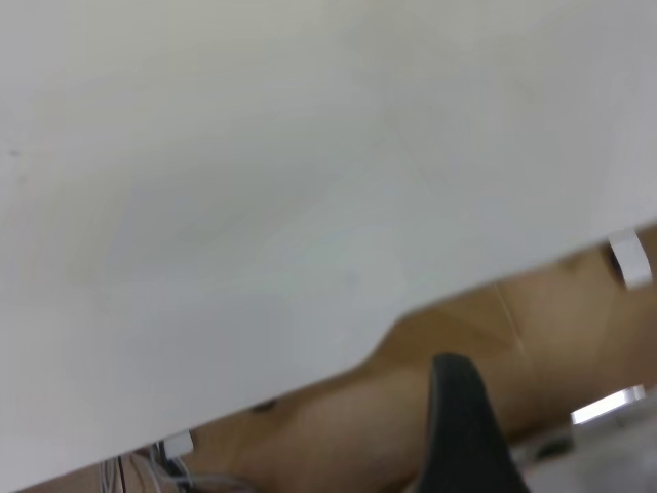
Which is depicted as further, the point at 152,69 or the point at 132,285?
the point at 152,69

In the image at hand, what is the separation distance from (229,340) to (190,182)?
4.83 inches

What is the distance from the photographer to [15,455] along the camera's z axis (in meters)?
0.421

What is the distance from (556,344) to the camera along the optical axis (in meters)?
1.111

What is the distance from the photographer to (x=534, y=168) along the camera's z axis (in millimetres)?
485

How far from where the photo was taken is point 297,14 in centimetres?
50.7

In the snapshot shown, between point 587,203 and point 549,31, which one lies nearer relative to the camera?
point 587,203

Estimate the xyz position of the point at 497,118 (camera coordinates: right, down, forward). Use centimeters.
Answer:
(12.6, -10.6, 49.4)

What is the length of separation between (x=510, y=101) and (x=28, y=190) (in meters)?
0.371

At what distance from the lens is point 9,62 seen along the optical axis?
487 mm

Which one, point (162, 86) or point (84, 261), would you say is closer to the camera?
point (84, 261)

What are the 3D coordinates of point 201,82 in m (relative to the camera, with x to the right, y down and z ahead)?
(-0.104, -0.133, 0.490)

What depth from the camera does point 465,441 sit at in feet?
0.300

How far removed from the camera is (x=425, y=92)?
49.6cm

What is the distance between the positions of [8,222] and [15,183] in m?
0.030

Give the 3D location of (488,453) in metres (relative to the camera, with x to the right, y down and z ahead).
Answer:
(0.021, 0.028, 0.089)

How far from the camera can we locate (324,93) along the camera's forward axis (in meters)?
0.492

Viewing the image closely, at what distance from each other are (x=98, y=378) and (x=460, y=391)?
38.2 centimetres

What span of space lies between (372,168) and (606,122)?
18.8 cm

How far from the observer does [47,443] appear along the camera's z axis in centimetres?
42.4

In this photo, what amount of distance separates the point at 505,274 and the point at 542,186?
0.251 ft
